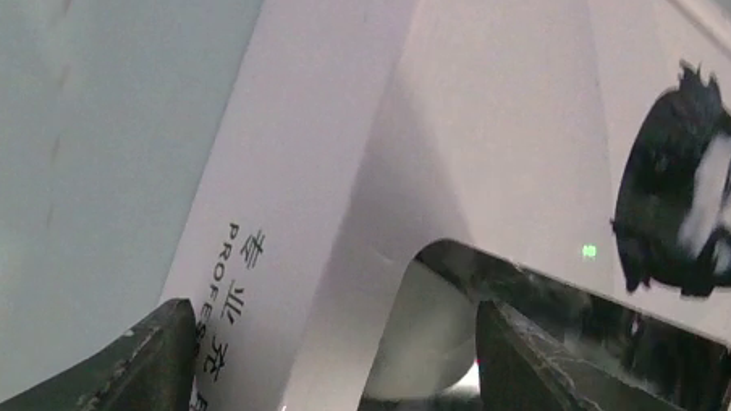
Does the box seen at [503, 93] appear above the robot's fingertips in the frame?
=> Yes.
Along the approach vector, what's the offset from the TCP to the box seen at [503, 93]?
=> Roughly 33 mm.
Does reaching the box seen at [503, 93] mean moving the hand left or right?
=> I'm going with right.
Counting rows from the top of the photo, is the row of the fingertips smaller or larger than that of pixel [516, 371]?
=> The row number is smaller for the fingertips.
